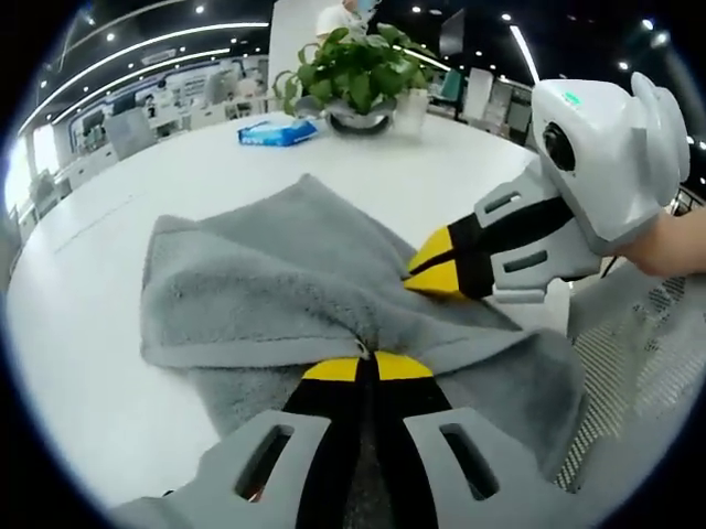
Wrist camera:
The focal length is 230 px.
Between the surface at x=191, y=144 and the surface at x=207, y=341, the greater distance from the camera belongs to the surface at x=191, y=144.
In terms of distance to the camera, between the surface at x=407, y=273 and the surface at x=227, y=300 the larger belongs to the surface at x=407, y=273.
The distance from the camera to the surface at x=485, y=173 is 16.8 inches.
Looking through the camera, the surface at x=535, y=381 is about 4.3 inches away.
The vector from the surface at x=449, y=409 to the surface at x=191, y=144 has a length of 30.7 inches.
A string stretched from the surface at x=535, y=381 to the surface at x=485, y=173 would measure 17.3 inches.
